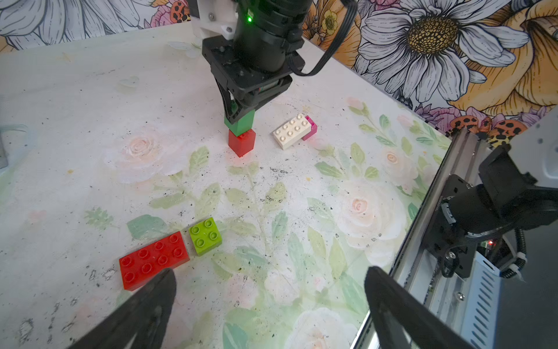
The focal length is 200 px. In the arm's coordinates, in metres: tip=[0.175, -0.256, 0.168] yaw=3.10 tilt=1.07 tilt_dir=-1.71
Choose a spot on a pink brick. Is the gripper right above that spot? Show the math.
Pink brick: at (311, 126)
Spot straight below the gripper: (247, 297)
Offset right in the image ≈ 0.094 m
Offset up in the image ≈ 0.246 m
Image right, in the arm's axes = (cos(yaw), sin(yaw)) = (cos(3.10), sin(3.10)) = (-0.999, 0.042)
Image up, in the arm's axes = (-sin(yaw), cos(yaw)) = (-0.042, -0.999)
Move = offset right × image right + offset up × image up = 0.094 × (-0.999, 0.042) + 0.246 × (-0.042, -0.999) = (-0.104, -0.242) m
New position = tip + move = (0.175, -0.256) + (-0.104, -0.242) = (0.071, -0.498) m
Length of the move = √((-0.104)² + (-0.242)²) = 0.263 m
Lined up (within 0.02 m)? 0.263 ≥ 0.02, so no
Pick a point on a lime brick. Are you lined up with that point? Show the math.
Lime brick: at (205, 232)
Spot straight below the gripper: (247, 297)
Offset right in the image ≈ -0.057 m
Offset up in the image ≈ 0.062 m
Image right, in the arm's axes = (cos(yaw), sin(yaw)) = (cos(3.10), sin(3.10)) = (-0.999, 0.042)
Image up, in the arm's axes = (-sin(yaw), cos(yaw)) = (-0.042, -0.999)
Move = offset right × image right + offset up × image up = -0.057 × (-0.999, 0.042) + 0.062 × (-0.042, -0.999) = (0.054, -0.064) m
New position = tip + move = (0.175, -0.256) + (0.054, -0.064) = (0.229, -0.320) m
Length of the move = √(0.054² + (-0.064)²) = 0.084 m
Lined up (within 0.02 m)? 0.084 ≥ 0.02, so no
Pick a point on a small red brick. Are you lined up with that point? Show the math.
Small red brick: at (241, 144)
Spot straight below the gripper: (247, 297)
Offset right in the image ≈ -0.025 m
Offset up in the image ≈ 0.190 m
Image right, in the arm's axes = (cos(yaw), sin(yaw)) = (cos(3.10), sin(3.10)) = (-0.999, 0.042)
Image up, in the arm's axes = (-sin(yaw), cos(yaw)) = (-0.042, -0.999)
Move = offset right × image right + offset up × image up = -0.025 × (-0.999, 0.042) + 0.190 × (-0.042, -0.999) = (0.017, -0.191) m
New position = tip + move = (0.175, -0.256) + (0.017, -0.191) = (0.192, -0.447) m
Length of the move = √(0.017² + (-0.191)²) = 0.192 m
Lined up (within 0.02 m)? 0.192 ≥ 0.02, so no
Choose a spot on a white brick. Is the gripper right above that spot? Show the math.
White brick: at (291, 131)
Spot straight below the gripper: (247, 297)
Offset right in the image ≈ 0.058 m
Offset up in the image ≈ 0.237 m
Image right, in the arm's axes = (cos(yaw), sin(yaw)) = (cos(3.10), sin(3.10)) = (-0.999, 0.042)
Image up, in the arm's axes = (-sin(yaw), cos(yaw)) = (-0.042, -0.999)
Move = offset right × image right + offset up × image up = 0.058 × (-0.999, 0.042) + 0.237 × (-0.042, -0.999) = (-0.068, -0.234) m
New position = tip + move = (0.175, -0.256) + (-0.068, -0.234) = (0.107, -0.490) m
Length of the move = √((-0.068)² + (-0.234)²) = 0.244 m
Lined up (within 0.02 m)? 0.244 ≥ 0.02, so no
